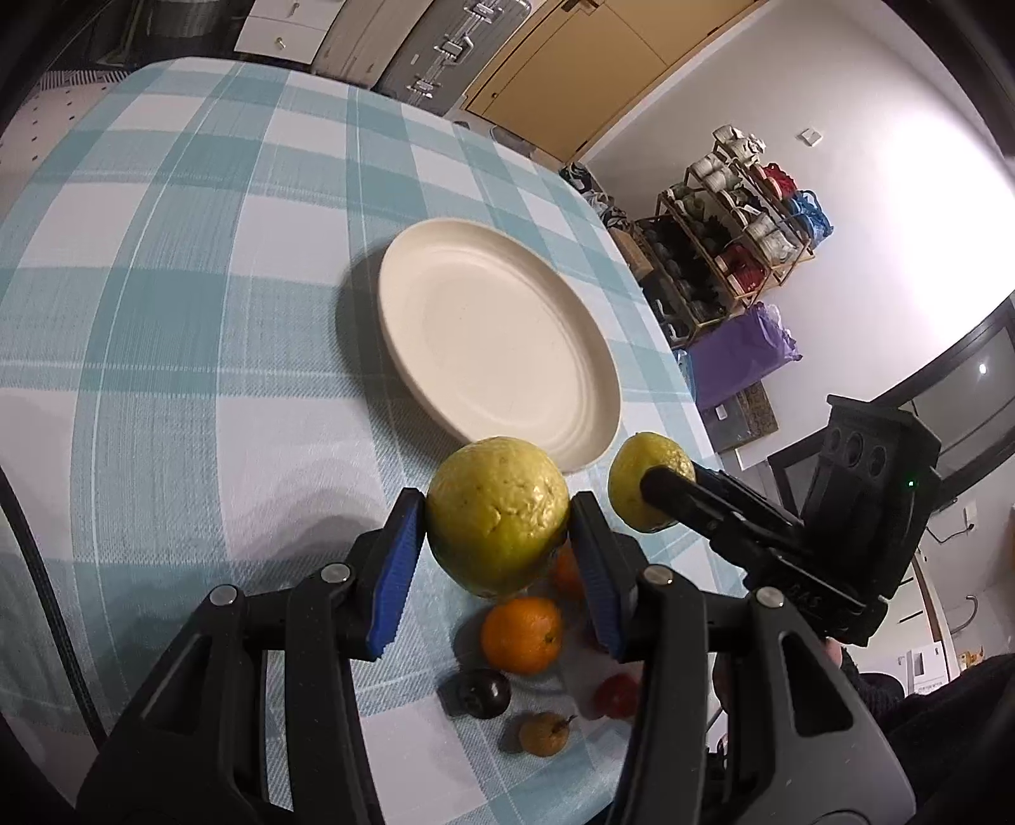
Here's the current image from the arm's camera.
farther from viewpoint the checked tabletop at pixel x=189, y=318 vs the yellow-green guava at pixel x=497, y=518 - The checked tabletop.
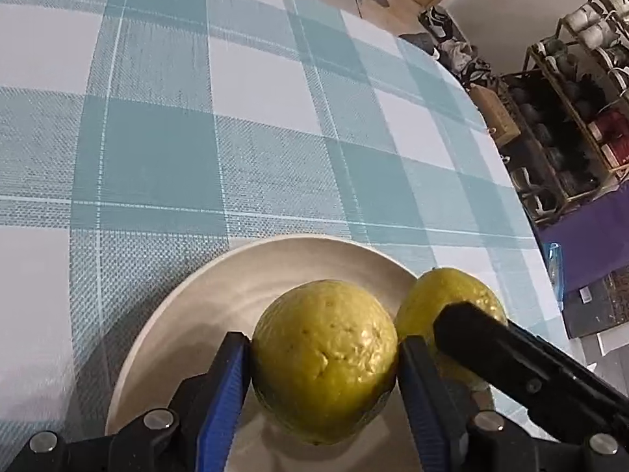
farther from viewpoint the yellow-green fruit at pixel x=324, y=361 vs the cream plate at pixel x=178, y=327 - The cream plate.
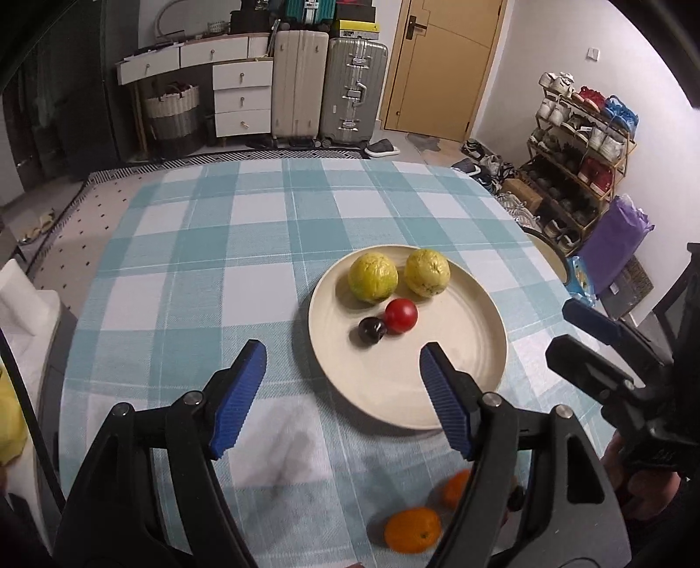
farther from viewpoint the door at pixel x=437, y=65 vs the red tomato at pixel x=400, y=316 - The door.
